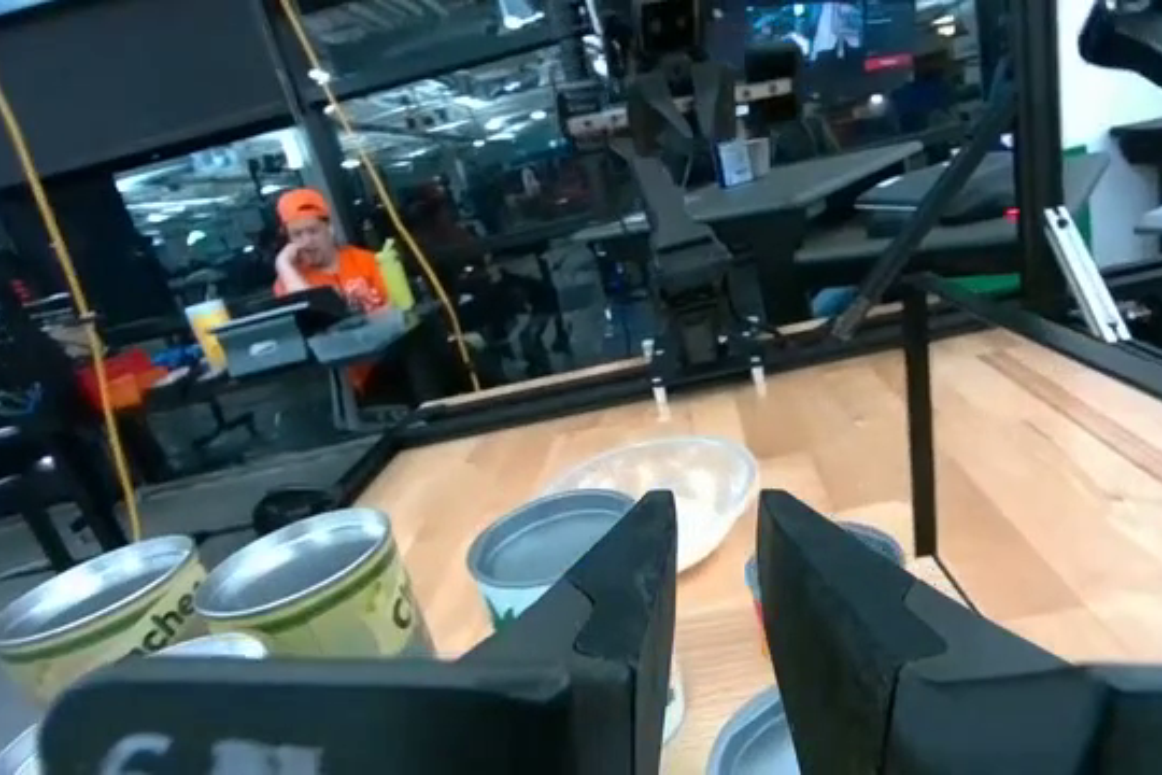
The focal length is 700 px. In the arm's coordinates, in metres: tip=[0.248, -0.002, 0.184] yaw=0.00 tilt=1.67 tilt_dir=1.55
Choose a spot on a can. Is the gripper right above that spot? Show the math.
Can: at (108, 612)
Spot straight below the gripper: below the image
Offset right in the image ≈ -0.220 m
Offset up in the image ≈ 0.120 m
Image right, in the arm's axes = (cos(yaw), sin(yaw)) = (cos(0.00), sin(0.00)) = (1.000, 0.000)
Image up, in the arm's axes = (-sin(yaw), cos(yaw)) = (0.000, 1.000)
Move = offset right · image right + offset up · image up = -0.220 · (1.000, 0.000) + 0.120 · (0.000, 1.000) = (-0.220, 0.120) m
Goal = tip + move = (0.248, -0.002) + (-0.220, 0.120) = (0.028, 0.118) m
Distance to move = √((-0.220)² + 0.120²) = 0.251 m
Lined up (within 0.02 m)? 0.251 ≥ 0.02, so no
